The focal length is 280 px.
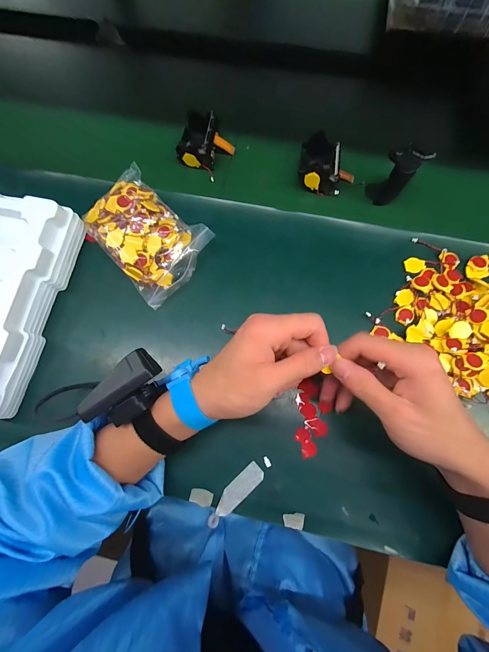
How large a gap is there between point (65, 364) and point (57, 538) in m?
0.173

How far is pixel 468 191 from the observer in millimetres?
584

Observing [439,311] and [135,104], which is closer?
[439,311]

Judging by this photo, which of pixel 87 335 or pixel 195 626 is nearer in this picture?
pixel 195 626

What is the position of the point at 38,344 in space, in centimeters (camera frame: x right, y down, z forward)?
(-24.2, 2.1, 33.4)

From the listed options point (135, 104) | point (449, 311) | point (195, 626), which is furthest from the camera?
point (135, 104)

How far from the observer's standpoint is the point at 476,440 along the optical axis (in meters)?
0.213

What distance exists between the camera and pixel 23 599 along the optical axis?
8.64 inches

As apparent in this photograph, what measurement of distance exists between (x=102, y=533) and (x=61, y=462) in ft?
0.249

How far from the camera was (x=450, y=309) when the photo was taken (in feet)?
1.090

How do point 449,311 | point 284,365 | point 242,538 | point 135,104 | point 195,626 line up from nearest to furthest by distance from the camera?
point 284,365
point 195,626
point 449,311
point 242,538
point 135,104

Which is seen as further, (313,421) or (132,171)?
(132,171)

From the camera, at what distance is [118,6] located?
0.755 m

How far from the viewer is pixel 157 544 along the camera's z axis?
1.368ft

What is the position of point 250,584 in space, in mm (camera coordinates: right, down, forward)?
(7, 317, 349)

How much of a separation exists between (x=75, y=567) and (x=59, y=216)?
360mm

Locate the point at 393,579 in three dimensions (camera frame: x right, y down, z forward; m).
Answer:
(0.352, 0.600, 0.674)

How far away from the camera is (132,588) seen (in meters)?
0.253

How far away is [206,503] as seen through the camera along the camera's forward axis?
0.970 feet

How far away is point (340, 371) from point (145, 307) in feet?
0.759

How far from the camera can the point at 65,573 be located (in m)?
0.249

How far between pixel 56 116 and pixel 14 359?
4.816 ft

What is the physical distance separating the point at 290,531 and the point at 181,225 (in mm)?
465
